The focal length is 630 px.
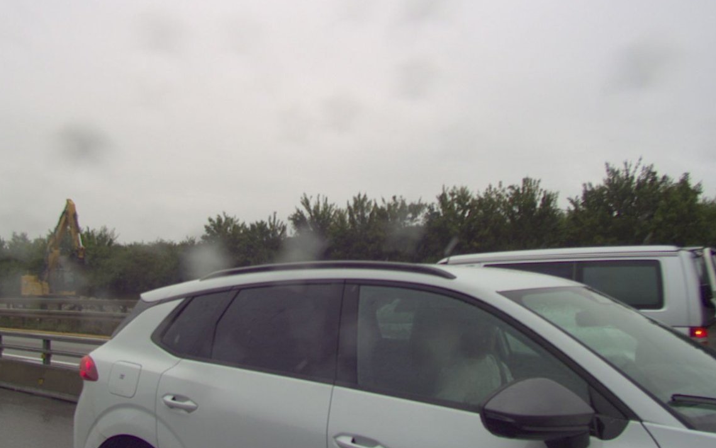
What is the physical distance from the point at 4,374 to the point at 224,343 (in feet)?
22.3

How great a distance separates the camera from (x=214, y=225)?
54022 millimetres

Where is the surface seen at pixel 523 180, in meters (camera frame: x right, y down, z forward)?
(9.77, -2.44, 39.96)

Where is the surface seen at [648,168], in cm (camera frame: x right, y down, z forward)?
(1510, -271, 3617)

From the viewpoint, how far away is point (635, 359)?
3161 mm

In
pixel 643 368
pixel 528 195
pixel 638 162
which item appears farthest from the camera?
pixel 528 195

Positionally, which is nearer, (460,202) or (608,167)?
(608,167)

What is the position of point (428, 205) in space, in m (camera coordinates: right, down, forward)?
(4.56, -1.11, 43.74)

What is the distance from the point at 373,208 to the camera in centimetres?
4755

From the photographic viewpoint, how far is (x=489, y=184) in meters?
42.4

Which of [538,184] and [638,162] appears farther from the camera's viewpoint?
[538,184]

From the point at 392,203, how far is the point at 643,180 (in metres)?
16.4

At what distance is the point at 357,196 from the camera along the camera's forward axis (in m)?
47.4

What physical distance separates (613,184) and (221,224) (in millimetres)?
31553

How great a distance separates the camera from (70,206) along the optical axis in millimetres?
44411

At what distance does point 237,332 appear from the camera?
160 inches

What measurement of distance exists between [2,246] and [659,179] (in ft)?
229

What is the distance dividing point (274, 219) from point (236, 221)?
3805mm

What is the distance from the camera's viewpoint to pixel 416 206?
4430 cm

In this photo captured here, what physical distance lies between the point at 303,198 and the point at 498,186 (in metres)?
15.2

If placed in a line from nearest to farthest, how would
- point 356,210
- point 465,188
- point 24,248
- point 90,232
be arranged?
point 465,188 → point 356,210 → point 90,232 → point 24,248

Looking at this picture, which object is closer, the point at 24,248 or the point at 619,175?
the point at 619,175

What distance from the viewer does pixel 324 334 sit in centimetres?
311
